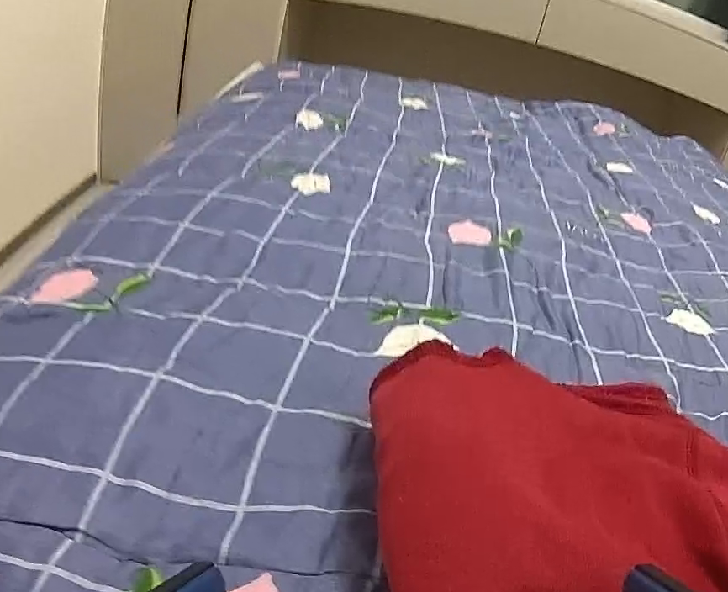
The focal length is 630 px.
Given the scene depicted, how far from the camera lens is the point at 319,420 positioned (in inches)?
12.94

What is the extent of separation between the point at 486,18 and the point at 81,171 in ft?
4.104

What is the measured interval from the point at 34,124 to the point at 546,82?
1.443 m

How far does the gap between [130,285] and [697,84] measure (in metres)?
1.772

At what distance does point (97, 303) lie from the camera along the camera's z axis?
1.263 ft

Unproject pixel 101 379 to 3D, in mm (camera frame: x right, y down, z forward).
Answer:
(-144, 40, 318)

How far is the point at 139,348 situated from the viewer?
0.348 m

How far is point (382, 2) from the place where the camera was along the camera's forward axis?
161.4 centimetres

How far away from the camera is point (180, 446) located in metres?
0.291

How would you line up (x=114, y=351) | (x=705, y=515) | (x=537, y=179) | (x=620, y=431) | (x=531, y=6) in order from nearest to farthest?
(x=705, y=515) → (x=620, y=431) → (x=114, y=351) → (x=537, y=179) → (x=531, y=6)

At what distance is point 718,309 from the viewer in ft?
1.837

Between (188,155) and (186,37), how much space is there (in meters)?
1.238

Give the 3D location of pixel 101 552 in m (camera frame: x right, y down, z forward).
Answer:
(-0.115, 0.103, 0.233)

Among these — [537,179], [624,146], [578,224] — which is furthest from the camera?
[624,146]

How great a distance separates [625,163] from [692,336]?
57.5 cm

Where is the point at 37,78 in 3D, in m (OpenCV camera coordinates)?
(-0.845, -0.600, 1.398)

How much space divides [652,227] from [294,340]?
1.845 feet

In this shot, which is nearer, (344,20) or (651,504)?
(651,504)

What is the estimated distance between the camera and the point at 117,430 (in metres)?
0.290

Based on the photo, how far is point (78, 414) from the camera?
29.4 centimetres

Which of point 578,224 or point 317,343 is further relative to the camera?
point 578,224

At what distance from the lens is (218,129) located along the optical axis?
2.506 feet

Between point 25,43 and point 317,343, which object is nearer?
point 317,343
